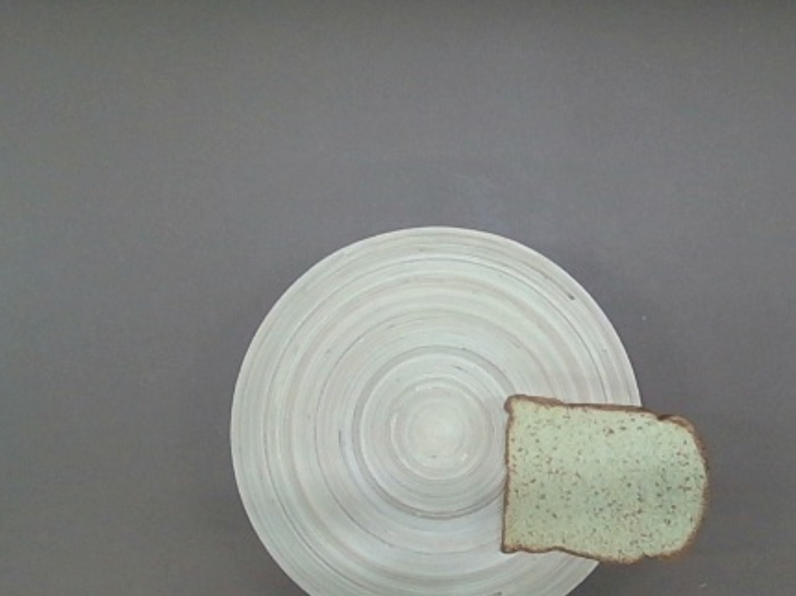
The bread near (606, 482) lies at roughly 501 mm from the camera.
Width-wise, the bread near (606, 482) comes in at 137 mm.
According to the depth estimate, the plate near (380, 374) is 543 mm from the camera.
